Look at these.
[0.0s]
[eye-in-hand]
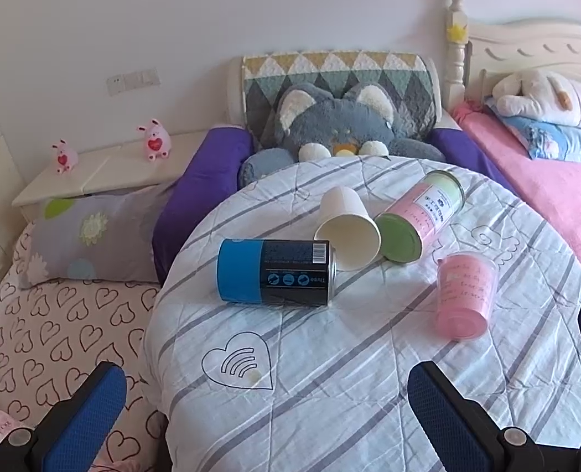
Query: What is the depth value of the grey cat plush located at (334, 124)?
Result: 101.1 cm
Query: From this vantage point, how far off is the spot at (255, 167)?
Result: 98.8 cm
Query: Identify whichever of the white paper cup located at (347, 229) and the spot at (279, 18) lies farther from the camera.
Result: the spot at (279, 18)
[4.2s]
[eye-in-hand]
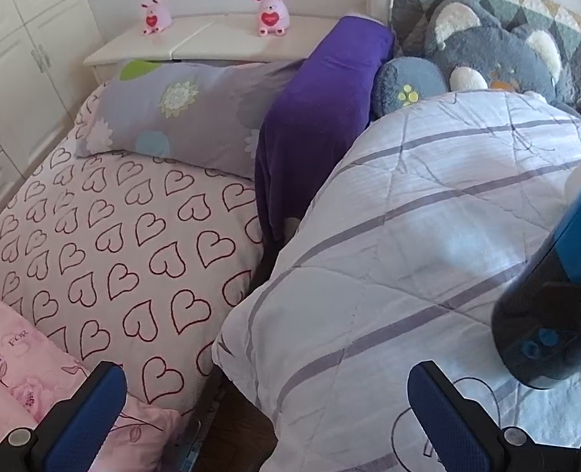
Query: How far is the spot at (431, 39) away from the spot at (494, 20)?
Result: 19.6 cm
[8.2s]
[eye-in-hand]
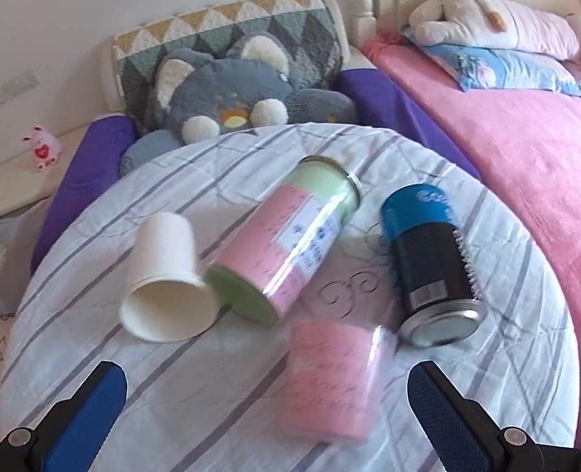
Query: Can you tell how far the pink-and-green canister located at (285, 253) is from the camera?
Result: 23.4 cm
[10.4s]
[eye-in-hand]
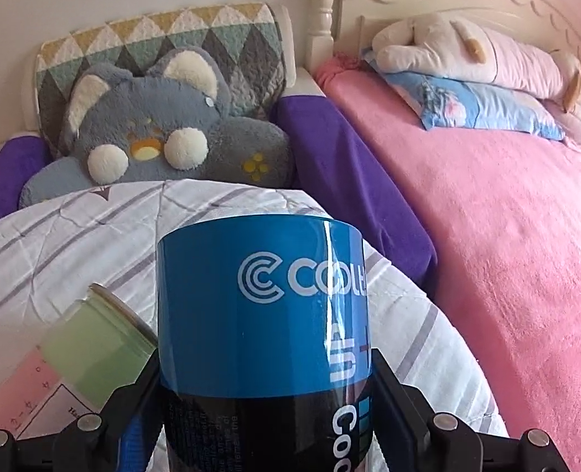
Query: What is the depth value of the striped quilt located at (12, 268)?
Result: 22.4 cm
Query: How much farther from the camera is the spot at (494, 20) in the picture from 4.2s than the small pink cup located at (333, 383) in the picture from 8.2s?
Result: 45.8 cm
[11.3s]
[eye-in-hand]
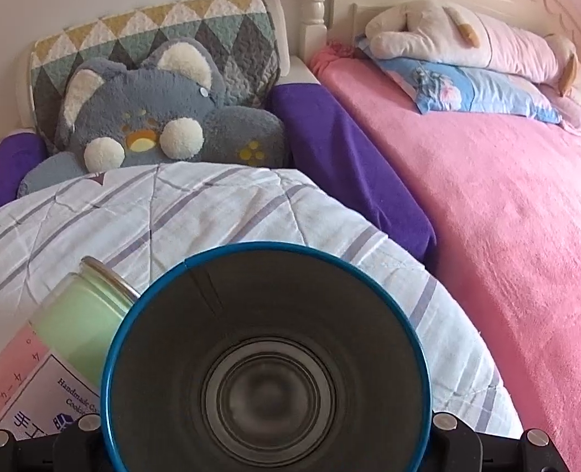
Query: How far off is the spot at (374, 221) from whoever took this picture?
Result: 46.3 cm
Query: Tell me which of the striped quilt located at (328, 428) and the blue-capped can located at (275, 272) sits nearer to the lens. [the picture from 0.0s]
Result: the striped quilt
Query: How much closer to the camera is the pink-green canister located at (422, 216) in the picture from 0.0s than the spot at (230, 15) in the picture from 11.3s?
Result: 39.0 cm
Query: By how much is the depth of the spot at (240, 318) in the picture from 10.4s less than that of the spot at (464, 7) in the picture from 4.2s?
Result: 57.6 cm
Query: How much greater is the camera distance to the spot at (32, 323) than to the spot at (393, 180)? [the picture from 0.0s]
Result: 35.3 cm
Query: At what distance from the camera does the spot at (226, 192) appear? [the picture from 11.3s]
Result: 27.1 cm
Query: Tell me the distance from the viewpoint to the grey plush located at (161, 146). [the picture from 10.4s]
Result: 69.1 cm
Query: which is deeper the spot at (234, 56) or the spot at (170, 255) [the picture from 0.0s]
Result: the spot at (234, 56)
